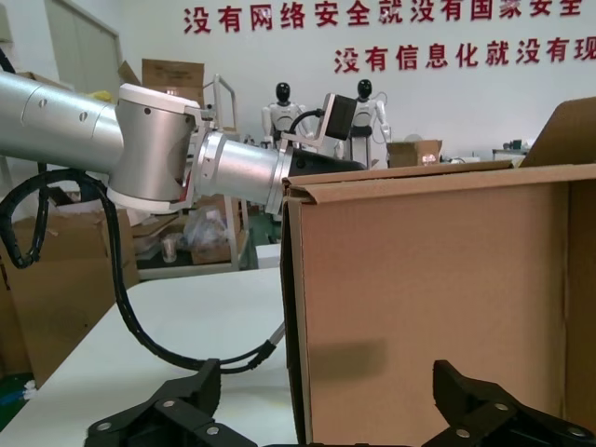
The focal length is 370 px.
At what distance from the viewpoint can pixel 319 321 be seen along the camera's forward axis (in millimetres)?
203

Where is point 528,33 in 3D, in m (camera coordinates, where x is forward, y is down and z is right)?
(4.073, -2.178, 2.581)

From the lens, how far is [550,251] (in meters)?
0.22

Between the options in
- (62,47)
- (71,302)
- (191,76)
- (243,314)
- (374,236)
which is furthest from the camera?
(62,47)

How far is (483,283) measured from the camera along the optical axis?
21.5 cm

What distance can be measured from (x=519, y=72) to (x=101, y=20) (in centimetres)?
449.7

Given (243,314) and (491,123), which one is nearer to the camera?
(243,314)

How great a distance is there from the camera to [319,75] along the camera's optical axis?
4039mm

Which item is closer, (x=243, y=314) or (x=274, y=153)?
(x=274, y=153)

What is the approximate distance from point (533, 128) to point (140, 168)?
500.7 cm

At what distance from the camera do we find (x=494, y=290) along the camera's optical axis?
0.22 m

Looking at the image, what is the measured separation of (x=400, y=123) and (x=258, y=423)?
4.25 meters

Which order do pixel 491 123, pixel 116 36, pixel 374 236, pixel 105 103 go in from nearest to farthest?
1. pixel 374 236
2. pixel 105 103
3. pixel 116 36
4. pixel 491 123

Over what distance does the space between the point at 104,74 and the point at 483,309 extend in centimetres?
430.6

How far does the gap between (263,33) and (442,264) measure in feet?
14.06

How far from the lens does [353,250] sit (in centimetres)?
20.0

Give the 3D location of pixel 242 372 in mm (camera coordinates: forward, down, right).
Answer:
(454, 184, -72)

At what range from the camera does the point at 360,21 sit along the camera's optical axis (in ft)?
12.96

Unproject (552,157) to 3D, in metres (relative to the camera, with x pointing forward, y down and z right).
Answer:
(0.266, -0.050, 0.186)

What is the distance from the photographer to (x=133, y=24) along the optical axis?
3.82 meters

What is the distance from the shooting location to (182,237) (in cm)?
190.2

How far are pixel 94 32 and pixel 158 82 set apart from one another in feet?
8.06

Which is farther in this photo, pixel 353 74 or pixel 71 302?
pixel 353 74
